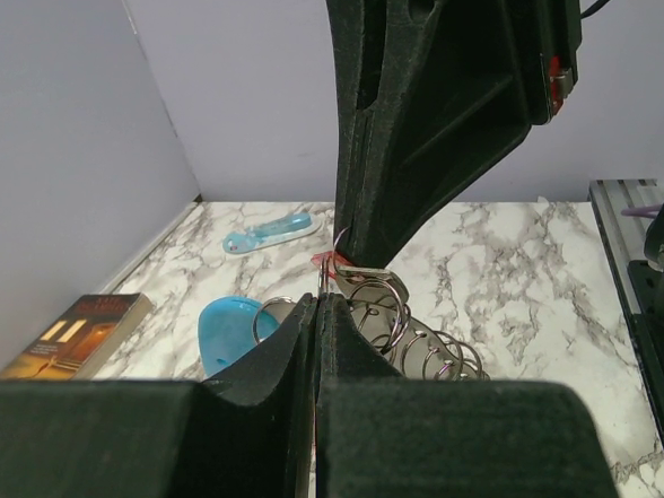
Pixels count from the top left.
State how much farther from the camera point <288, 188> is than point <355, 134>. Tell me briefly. From the camera, point <288, 188> is more distant than point <355, 134> by 744mm.
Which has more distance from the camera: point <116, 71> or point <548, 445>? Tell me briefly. Between point <548, 445> and point <116, 71>, the one lying at greater depth is point <116, 71>.
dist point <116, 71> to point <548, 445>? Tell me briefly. Going straight from point <116, 71> to point <548, 445> covers 864mm.
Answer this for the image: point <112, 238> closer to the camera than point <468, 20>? no
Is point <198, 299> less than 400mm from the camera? no
